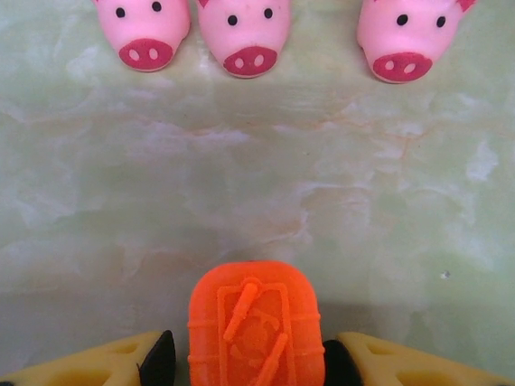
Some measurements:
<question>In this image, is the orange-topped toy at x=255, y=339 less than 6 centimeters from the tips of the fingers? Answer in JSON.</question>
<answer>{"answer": true}</answer>
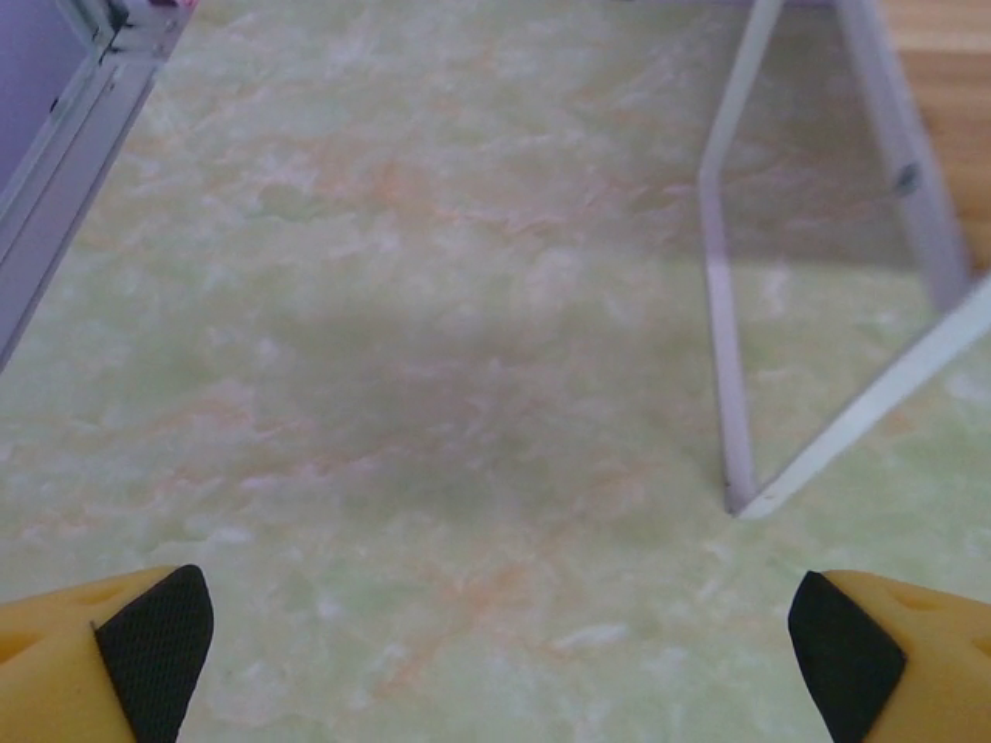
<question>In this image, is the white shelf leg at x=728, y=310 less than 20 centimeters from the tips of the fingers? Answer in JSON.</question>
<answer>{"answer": false}</answer>
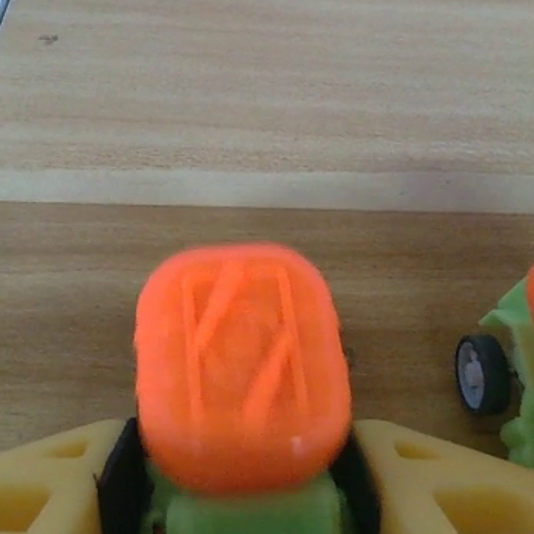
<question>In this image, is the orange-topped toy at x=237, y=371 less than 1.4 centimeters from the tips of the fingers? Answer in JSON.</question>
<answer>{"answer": false}</answer>
